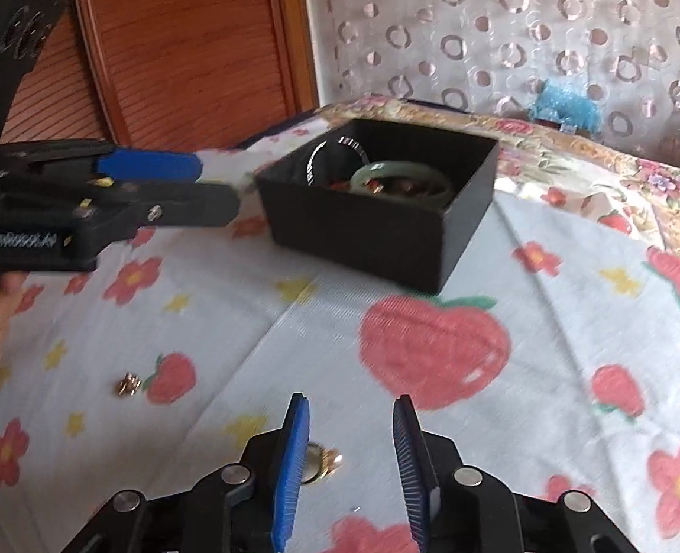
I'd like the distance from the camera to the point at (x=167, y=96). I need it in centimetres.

The point at (x=167, y=96) sits about 84.3 cm away.

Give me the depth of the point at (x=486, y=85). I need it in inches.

Maybe 66.1 in.

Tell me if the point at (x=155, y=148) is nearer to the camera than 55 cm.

no

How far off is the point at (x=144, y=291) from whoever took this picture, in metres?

I'd estimate 0.243 m.

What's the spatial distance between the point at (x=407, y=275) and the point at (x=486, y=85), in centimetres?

196.2 cm or so.

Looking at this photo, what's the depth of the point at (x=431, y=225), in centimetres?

Depth: 17.5 cm.

